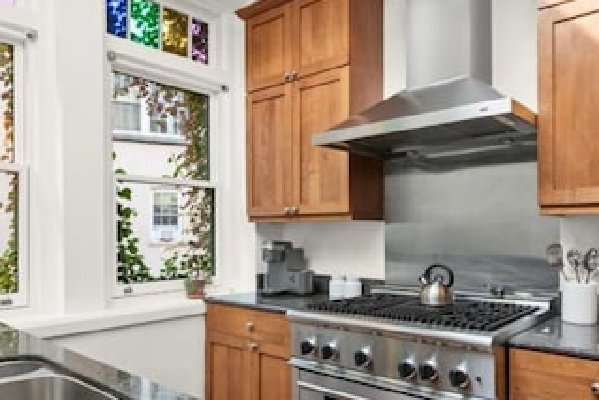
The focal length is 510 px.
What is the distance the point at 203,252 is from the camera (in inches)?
132

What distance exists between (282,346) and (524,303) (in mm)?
1160

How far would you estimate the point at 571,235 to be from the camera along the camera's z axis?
2173 millimetres

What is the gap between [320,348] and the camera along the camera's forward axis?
7.11 ft

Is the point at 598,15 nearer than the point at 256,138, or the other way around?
the point at 598,15

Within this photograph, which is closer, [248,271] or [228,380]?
[228,380]

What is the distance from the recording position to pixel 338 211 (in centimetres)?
268

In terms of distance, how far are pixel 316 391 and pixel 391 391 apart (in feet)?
1.29

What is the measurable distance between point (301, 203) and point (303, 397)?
106 cm

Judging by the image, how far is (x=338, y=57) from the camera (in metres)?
2.72

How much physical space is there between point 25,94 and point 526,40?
2.41 meters

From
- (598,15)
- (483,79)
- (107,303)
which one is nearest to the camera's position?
(598,15)

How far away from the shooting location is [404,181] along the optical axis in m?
2.76

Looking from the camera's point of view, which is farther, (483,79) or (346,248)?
(346,248)

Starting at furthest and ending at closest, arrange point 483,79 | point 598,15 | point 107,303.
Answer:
point 107,303 > point 483,79 > point 598,15

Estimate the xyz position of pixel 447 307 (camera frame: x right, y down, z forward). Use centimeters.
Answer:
(65, 47, 218)

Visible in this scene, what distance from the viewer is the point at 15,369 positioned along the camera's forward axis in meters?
1.48

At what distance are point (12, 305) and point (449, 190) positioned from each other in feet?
7.20

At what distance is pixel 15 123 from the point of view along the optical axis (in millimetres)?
2599

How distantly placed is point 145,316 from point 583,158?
220cm

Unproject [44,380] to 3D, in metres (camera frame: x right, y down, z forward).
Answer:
(-0.69, 0.50, 1.41)

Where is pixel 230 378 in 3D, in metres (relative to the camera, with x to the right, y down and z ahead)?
(-0.38, 1.00, 2.82)

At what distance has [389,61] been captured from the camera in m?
2.92
